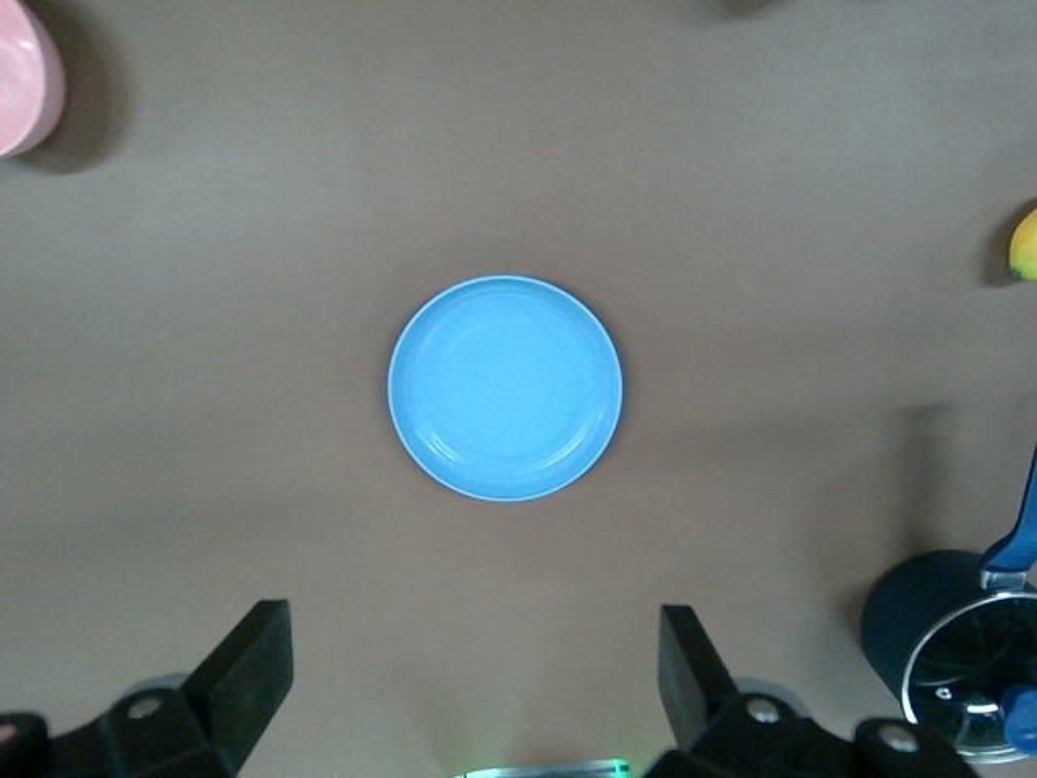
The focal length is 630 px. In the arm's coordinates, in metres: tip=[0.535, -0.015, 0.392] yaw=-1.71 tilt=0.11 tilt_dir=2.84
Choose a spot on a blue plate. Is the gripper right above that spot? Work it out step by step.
Blue plate: at (504, 386)
Going straight down, the gripper lands at: (513, 358)
Offset right in the image ≈ -0.008 m
Offset up in the image ≈ -0.024 m
Image right, in the arm's axes = (cos(yaw), sin(yaw)) = (cos(-1.71), sin(-1.71)) = (-0.139, -0.990)
Image up, in the arm's axes = (-sin(yaw), cos(yaw)) = (0.990, -0.139)
Move = offset right · image right + offset up · image up = -0.008 · (-0.139, -0.990) + (-0.024) · (0.990, -0.139) = (-0.023, 0.011) m
New position = tip + move = (0.535, -0.015) + (-0.023, 0.011) = (0.512, -0.004) m
Distance to move = √((-0.023)² + 0.011²) = 0.025 m
Lined up (within 0.02 m)? 0.025 ≥ 0.02, so no
